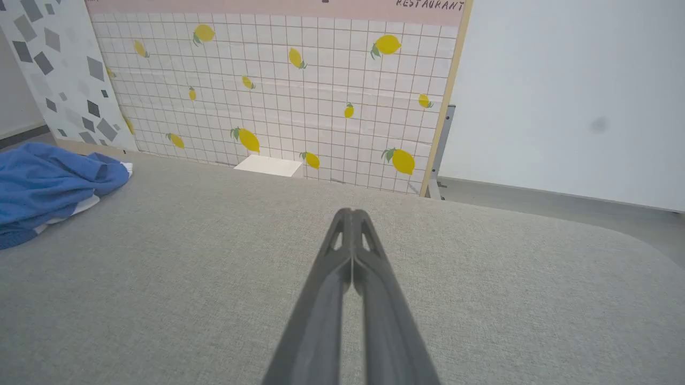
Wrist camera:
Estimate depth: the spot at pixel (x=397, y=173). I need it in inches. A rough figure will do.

Around 37 in

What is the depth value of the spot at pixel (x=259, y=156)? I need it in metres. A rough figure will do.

Around 1.04 m

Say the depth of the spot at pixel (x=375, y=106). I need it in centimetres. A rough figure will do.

Around 84 cm

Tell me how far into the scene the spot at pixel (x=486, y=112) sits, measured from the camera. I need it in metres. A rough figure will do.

Around 0.95 m

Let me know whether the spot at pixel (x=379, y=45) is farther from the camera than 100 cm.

No

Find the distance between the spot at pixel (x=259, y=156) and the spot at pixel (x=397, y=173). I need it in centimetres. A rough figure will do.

Around 54 cm

